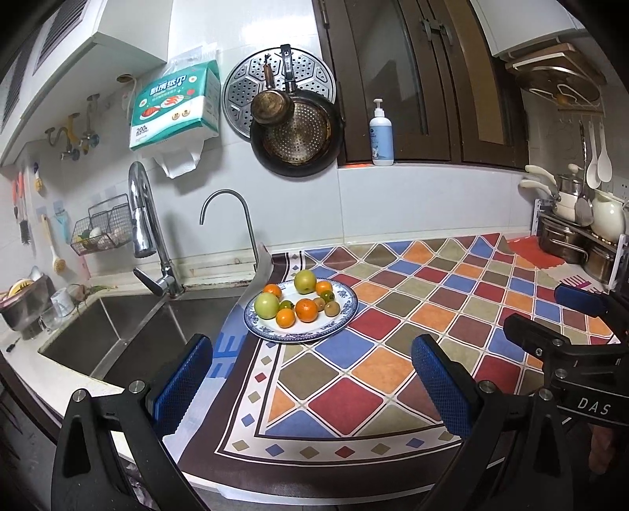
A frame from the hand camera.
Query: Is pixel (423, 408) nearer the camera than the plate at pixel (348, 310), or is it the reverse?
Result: pixel (423, 408)
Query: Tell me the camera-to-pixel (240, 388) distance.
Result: 300mm
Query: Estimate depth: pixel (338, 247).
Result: 643mm
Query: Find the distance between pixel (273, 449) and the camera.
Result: 210mm
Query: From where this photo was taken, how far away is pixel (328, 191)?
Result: 609mm
